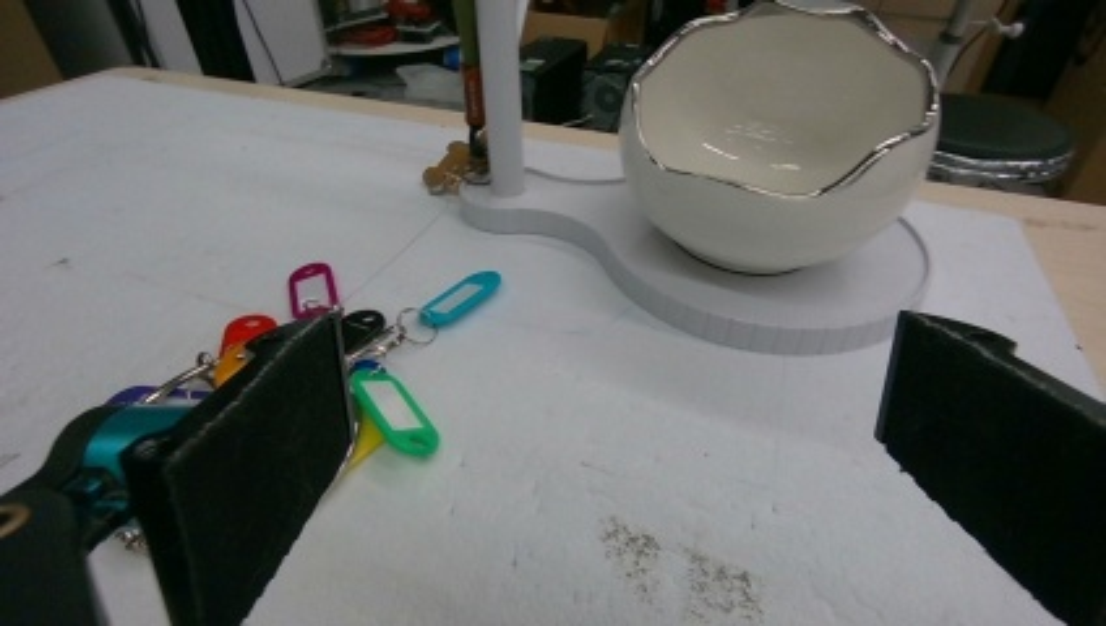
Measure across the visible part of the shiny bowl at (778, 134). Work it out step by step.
Physical span ≈ 12.2 cm
Edges: (622, 136), (935, 136)
Apparent span = 935 − 622 = 313 px
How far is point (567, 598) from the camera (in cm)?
16.5
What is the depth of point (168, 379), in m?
0.234
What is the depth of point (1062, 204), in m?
0.381
